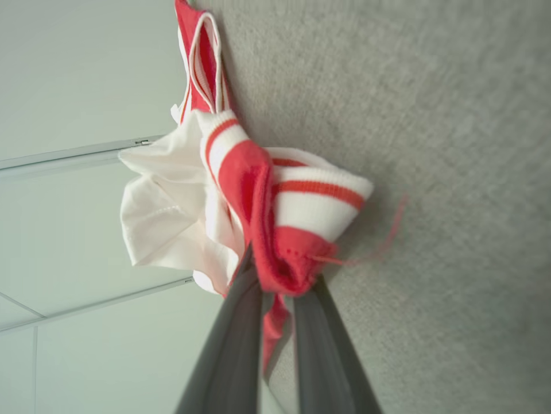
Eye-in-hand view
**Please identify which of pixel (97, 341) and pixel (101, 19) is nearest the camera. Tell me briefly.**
It looks like pixel (101, 19) is nearer.

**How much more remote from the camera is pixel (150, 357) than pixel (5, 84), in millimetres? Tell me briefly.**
It's 545 mm farther away.

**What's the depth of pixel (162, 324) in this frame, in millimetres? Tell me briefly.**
The depth is 1126 mm.

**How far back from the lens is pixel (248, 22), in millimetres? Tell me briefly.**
Pixel (248, 22) sits about 107 mm away.

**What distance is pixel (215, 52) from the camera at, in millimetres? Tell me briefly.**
The depth is 136 mm.

